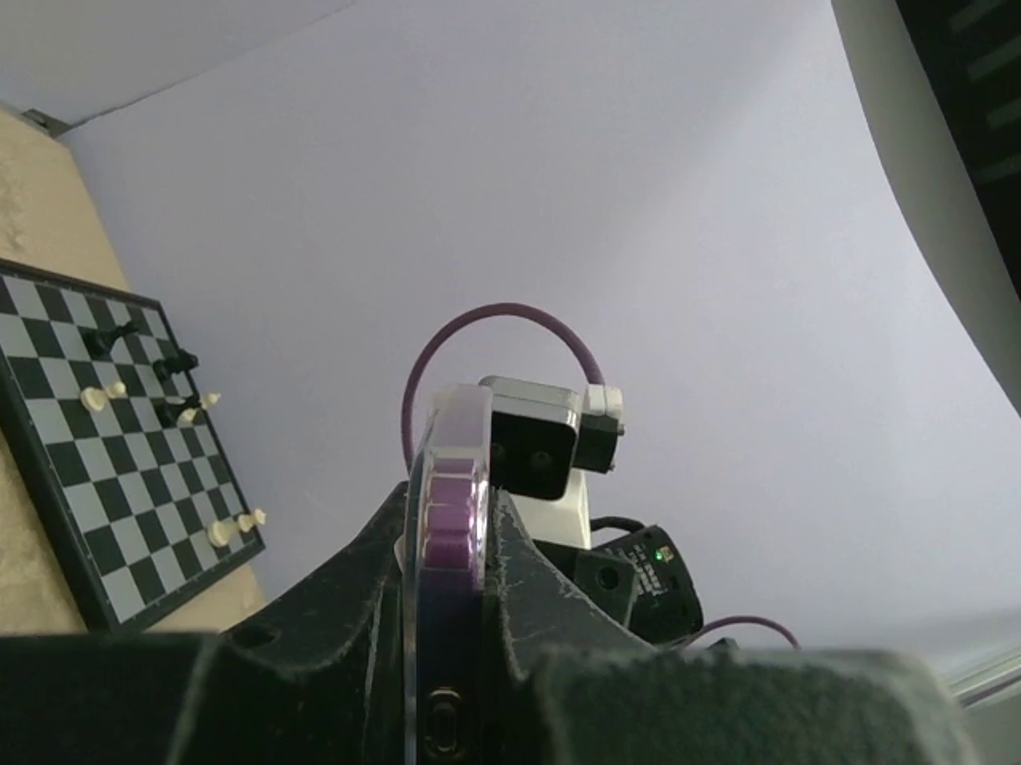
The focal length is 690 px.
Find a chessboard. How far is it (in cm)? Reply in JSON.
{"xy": [130, 482], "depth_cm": 58.3}
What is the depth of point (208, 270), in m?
0.819
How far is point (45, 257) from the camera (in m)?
0.645
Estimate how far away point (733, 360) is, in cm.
83.6
